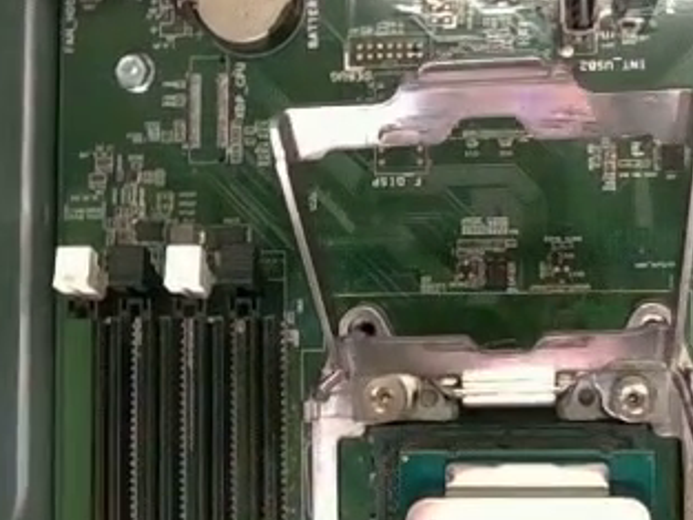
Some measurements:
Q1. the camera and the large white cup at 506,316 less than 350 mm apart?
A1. Not found.

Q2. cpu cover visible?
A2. Yes.

